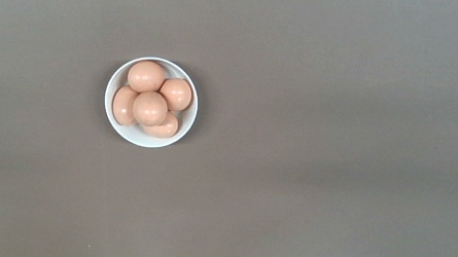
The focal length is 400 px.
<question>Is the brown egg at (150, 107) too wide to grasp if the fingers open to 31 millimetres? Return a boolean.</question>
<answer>true</answer>
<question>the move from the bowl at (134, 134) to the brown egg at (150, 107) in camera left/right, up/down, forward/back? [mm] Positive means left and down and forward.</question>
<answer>[-25, -31, -46]</answer>
